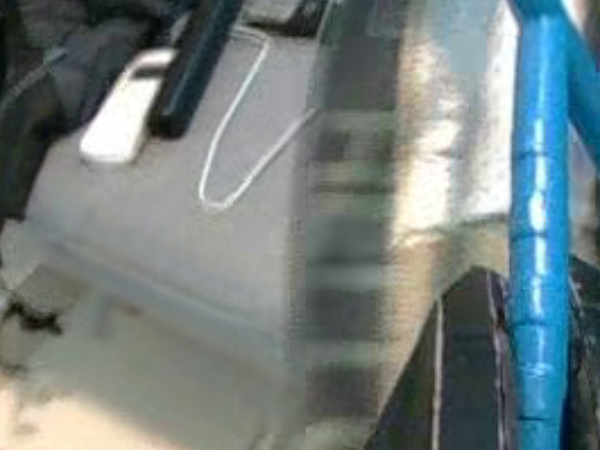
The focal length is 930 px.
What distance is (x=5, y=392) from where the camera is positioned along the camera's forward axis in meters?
1.217

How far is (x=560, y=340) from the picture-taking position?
8.1cm

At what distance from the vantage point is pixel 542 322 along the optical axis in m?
0.081

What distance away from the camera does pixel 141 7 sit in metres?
0.953

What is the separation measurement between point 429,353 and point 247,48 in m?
0.897

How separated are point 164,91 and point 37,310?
0.365 m

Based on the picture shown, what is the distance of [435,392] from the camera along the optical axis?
7.7cm

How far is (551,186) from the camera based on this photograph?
8.8 cm

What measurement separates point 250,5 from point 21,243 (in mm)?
330

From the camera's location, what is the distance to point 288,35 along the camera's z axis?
0.950 meters

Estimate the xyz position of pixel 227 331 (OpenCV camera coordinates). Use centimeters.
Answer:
(-5.9, 9.0, 81.8)

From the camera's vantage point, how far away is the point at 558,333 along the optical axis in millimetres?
81

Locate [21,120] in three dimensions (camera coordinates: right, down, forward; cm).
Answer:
(-25.6, -9.9, 91.8)

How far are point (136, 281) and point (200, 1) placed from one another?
301 mm

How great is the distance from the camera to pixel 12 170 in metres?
0.920

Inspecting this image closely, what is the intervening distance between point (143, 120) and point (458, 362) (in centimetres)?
86.2

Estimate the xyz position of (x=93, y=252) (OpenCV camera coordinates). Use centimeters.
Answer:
(-18.6, 2.3, 90.0)

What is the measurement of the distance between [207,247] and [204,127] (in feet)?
0.455
